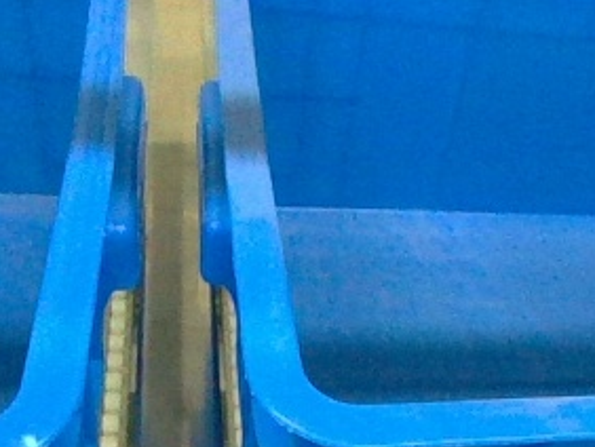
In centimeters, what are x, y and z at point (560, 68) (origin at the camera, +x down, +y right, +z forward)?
(-9.0, 15.3, 50.1)

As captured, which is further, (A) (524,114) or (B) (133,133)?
(A) (524,114)

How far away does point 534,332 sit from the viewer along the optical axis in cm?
49.2

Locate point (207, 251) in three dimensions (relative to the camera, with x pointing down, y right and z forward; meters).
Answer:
(0.011, -0.032, 0.314)

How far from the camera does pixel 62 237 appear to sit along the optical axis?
10.24 inches

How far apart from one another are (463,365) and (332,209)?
0.142 meters

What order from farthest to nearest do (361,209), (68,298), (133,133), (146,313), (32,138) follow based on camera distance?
1. (361,209)
2. (32,138)
3. (146,313)
4. (133,133)
5. (68,298)

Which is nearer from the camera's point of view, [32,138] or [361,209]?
[32,138]

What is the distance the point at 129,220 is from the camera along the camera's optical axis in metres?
0.298

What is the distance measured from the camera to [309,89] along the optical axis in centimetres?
49.6

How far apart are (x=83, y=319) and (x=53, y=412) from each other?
0.034 meters

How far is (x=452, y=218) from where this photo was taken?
560 millimetres

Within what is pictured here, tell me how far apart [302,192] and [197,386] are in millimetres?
175

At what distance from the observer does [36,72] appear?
1.538ft

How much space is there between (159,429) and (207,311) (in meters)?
0.081

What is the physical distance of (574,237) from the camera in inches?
22.09

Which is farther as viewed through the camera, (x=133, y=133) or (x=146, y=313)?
(x=146, y=313)

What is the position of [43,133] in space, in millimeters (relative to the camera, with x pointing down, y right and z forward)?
(-47, -137, 492)

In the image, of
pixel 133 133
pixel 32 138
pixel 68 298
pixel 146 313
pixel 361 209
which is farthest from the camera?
pixel 361 209

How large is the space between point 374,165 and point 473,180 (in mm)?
67

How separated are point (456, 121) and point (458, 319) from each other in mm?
120

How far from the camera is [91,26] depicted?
0.368 m

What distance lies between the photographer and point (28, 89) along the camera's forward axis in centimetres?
47.5
